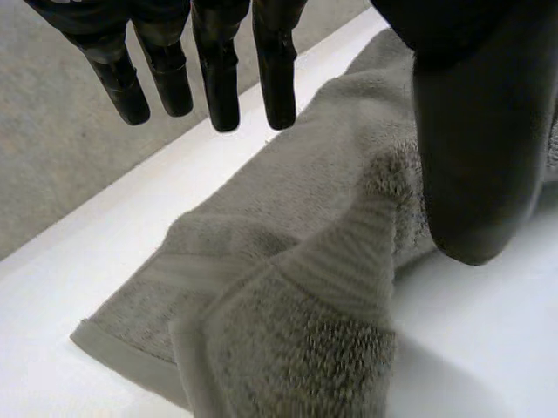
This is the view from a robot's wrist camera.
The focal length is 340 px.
What's the z-distance of the spot at pixel (24, 404) from the camera (inches)? Number only. Answer: 9.7
Depth reading at the spot at pixel (246, 112) (inches)? Number only. Answer: 25.7
Compare the depth of the spot at pixel (241, 190) and the spot at pixel (305, 93); which is closer to the camera? Answer: spot at pixel (241, 190)
Tell me the distance from the viewpoint to the spot at pixel (332, 64). (in inches) Number only. Answer: 26.8
Depth-wise, which is further back, the spot at pixel (312, 34) or the spot at pixel (20, 54)? Answer: spot at pixel (312, 34)
The spot at pixel (305, 93) is how far from the spot at pixel (312, 34) (inches)? Number only. Answer: 12.0
